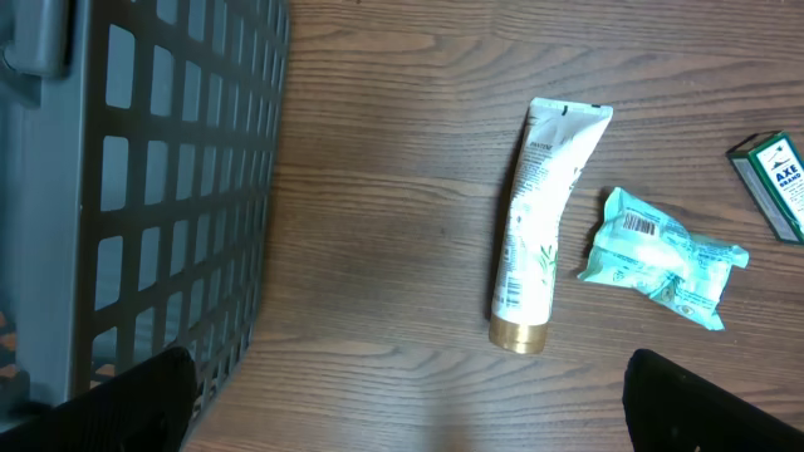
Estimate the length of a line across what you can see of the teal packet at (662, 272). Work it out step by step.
Real size ~ 6.5 cm
Endpoints: (652, 299), (680, 225)
Apparent size = sqrt((680 - 652)**2 + (299 - 225)**2) = 79 px
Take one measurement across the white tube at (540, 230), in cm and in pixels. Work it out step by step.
Real size ~ 20.3 cm
Endpoints: (511, 349), (572, 103)
Apparent size = sqrt((572 - 511)**2 + (349 - 103)**2) = 253 px
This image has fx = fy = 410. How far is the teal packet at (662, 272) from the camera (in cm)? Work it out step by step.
Depth = focal length * real size / apparent size = 410 * 6.5 / 79 = 33.7 cm
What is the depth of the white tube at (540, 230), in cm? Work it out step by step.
Depth = focal length * real size / apparent size = 410 * 20.3 / 253 = 32.9 cm
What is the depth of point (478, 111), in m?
0.356
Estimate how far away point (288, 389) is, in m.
0.404
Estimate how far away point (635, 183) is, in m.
0.357
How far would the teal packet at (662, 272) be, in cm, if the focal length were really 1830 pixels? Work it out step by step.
Depth = focal length * real size / apparent size = 1830 * 6.5 / 79 = 150.6 cm
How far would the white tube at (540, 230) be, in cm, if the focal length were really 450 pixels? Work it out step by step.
Depth = focal length * real size / apparent size = 450 * 20.3 / 253 = 36.1 cm
